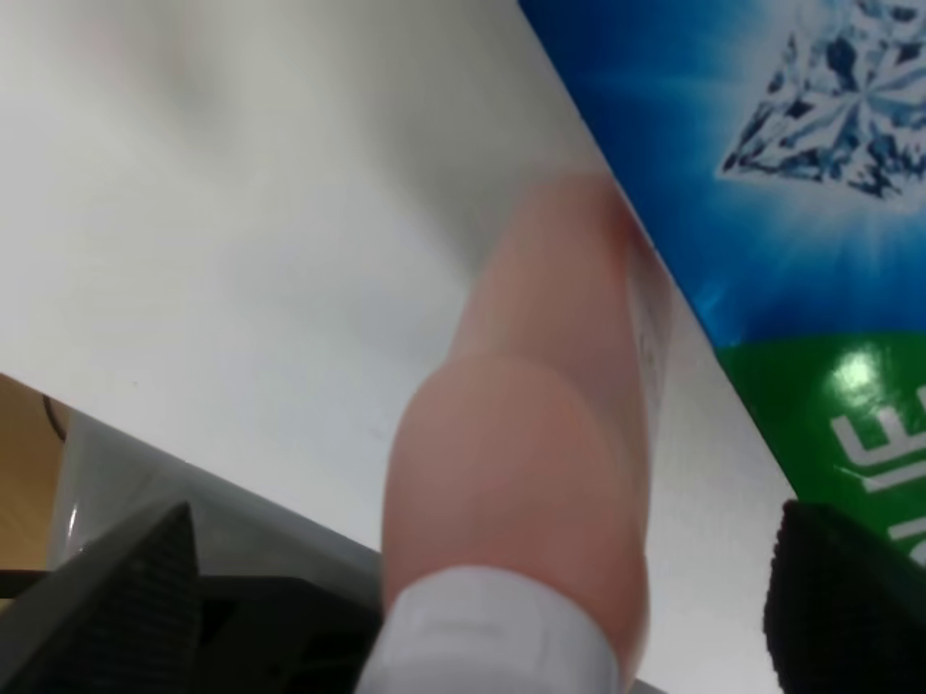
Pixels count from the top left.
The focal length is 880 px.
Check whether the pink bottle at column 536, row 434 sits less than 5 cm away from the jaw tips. yes
